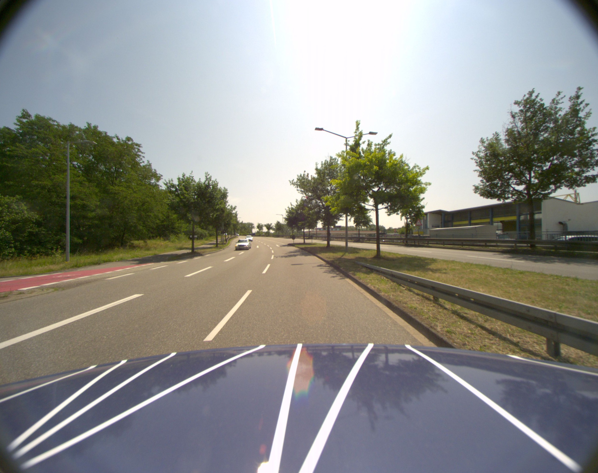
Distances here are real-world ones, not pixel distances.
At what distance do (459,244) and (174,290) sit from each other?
25186mm

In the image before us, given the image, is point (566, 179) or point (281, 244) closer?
point (566, 179)

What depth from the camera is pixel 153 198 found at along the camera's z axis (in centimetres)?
2565

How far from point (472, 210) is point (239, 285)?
3844 centimetres

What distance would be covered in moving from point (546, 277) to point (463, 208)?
31724 mm

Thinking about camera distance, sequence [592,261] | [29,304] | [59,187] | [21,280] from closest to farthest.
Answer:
[29,304] → [592,261] → [21,280] → [59,187]

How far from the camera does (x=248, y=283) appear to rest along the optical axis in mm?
7843

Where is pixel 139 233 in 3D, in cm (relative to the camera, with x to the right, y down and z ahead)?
(-2065, -71, 2706)

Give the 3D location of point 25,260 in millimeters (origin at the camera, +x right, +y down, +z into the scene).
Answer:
(-19526, 1550, 14915)

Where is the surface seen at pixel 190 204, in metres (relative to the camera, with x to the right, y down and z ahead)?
(-10.04, -3.13, 19.23)

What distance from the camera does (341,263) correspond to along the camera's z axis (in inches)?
444

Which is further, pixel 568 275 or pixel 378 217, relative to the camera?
pixel 378 217

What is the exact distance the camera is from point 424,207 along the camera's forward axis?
81.9ft

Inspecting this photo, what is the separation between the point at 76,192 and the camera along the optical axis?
699 inches

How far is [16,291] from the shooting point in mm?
7814

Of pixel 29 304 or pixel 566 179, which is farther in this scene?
pixel 566 179

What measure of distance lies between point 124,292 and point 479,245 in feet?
84.3

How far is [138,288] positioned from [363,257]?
1198 cm

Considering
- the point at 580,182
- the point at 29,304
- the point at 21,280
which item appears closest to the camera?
the point at 29,304

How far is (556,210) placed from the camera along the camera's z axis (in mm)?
24205

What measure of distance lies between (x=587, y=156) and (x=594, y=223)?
2340 centimetres

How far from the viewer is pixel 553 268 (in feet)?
28.5

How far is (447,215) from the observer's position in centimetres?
3744
